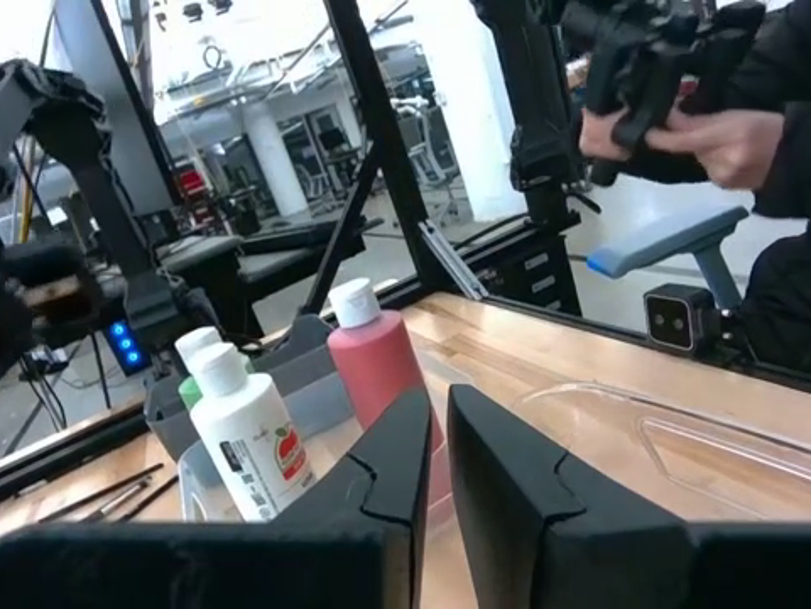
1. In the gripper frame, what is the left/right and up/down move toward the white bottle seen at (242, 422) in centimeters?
left: 9 cm, down: 11 cm
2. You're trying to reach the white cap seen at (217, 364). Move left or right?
left
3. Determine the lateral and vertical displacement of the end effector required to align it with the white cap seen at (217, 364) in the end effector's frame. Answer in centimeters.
left: 11 cm, down: 8 cm
